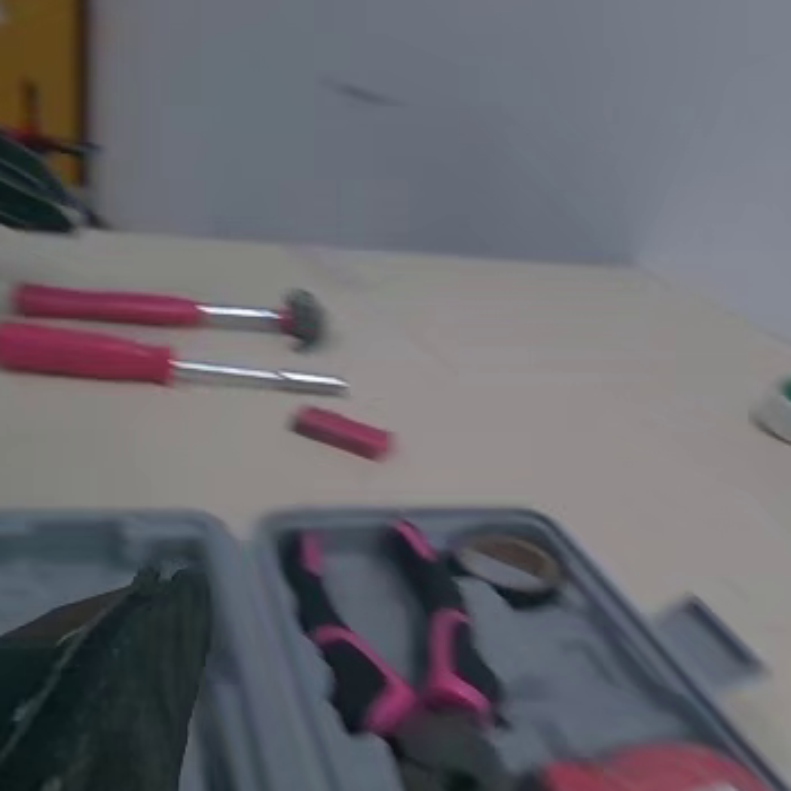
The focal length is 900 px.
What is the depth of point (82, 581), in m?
0.284
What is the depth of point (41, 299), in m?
0.491
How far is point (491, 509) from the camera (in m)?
0.357
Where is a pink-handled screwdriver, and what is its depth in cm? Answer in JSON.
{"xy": [301, 317], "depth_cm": 55.4}
